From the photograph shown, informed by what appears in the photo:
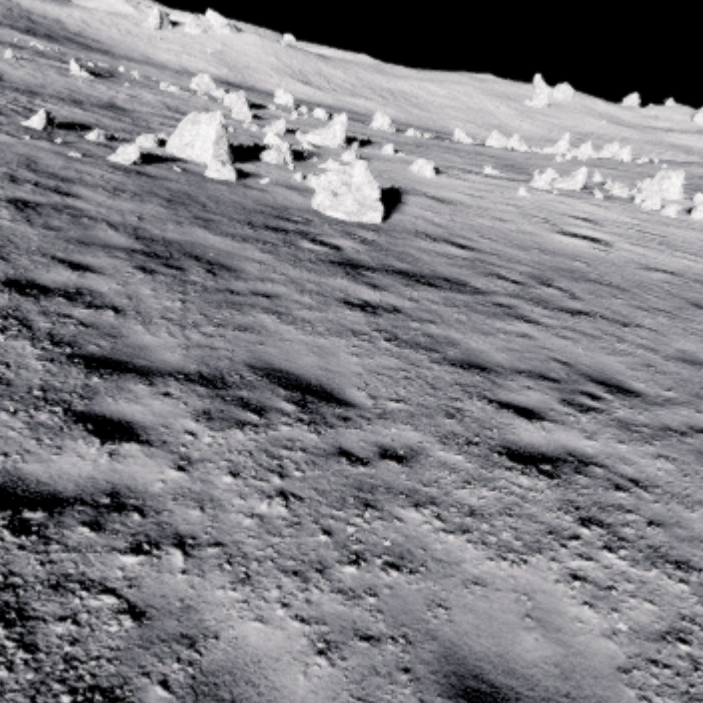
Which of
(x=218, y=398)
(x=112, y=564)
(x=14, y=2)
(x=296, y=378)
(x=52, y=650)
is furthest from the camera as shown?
(x=14, y=2)

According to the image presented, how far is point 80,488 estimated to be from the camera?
4.36m

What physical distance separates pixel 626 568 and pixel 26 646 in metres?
3.88

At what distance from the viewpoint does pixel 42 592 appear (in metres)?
3.47

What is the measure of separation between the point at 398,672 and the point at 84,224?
9079mm

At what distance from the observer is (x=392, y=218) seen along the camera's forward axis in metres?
15.9

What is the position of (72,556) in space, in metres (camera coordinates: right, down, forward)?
(-1.60, 1.20, 3.75)

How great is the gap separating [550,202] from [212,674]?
2216cm

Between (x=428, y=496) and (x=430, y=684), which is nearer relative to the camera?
(x=430, y=684)

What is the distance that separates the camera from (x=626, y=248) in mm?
17420

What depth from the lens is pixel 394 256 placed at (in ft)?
40.8

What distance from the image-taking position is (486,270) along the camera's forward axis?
12686 millimetres

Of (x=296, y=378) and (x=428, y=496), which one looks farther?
(x=296, y=378)

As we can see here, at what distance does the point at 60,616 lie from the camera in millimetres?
3333

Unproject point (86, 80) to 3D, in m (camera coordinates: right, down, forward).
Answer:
(-12.13, -12.41, 32.41)

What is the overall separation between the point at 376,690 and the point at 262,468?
2.13 m

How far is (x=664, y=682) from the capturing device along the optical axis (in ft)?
11.5

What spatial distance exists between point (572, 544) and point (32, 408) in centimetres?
432

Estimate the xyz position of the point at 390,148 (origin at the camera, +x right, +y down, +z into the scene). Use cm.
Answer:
(186, -882, 2919)

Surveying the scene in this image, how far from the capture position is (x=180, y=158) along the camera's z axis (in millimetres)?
18395

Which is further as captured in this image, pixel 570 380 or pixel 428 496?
pixel 570 380

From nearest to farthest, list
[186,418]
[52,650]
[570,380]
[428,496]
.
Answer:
[52,650], [428,496], [186,418], [570,380]

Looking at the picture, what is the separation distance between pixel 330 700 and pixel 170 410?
3097mm
